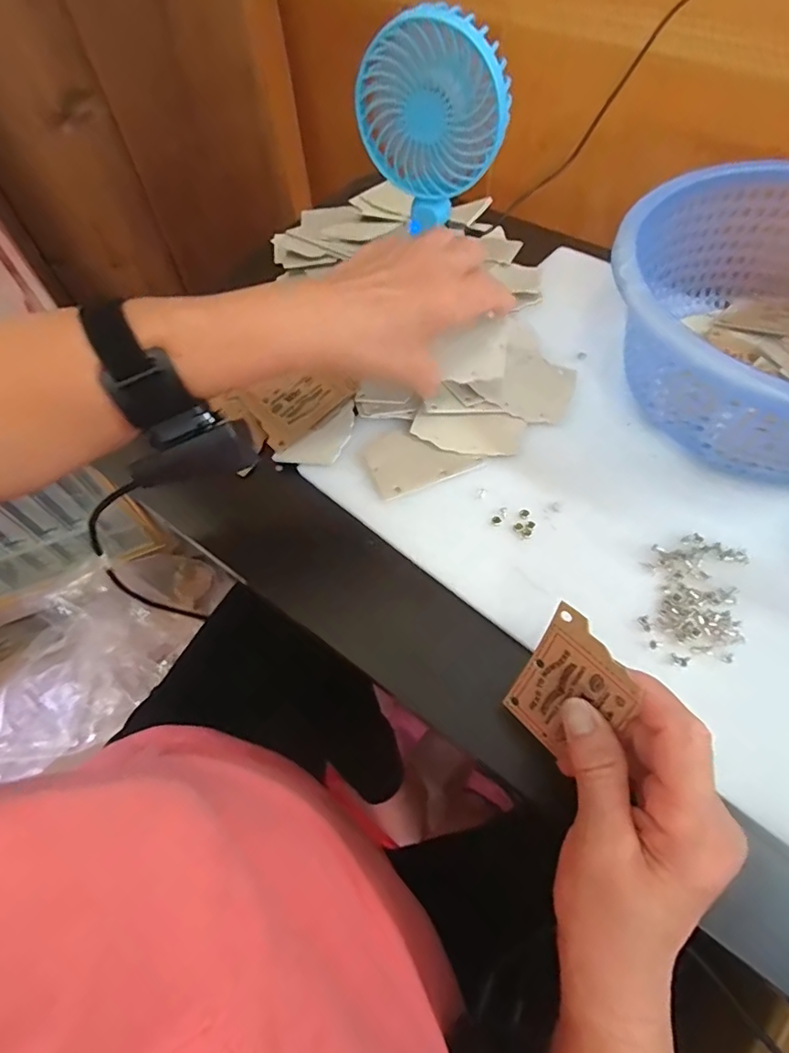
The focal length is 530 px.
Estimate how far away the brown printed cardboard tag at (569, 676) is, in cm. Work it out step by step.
Edge pixels: (537, 644), (623, 729)
Real size ≈ 6.2 cm
Size in pixels = √((623 - 537)² + (729 - 644)²) = 121 px
Depth = focal length × real size / size in pixels = 530 × 6.2 / 121 = 27.2 cm
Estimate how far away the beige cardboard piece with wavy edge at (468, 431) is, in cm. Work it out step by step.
Edge pixels: (409, 431), (524, 433)
Real size ≈ 8.9 cm
Size in pixels = √((524 - 409)² + (433 - 431)²) = 115 px
Depth = focal length × real size / size in pixels = 530 × 8.9 / 115 = 41.0 cm
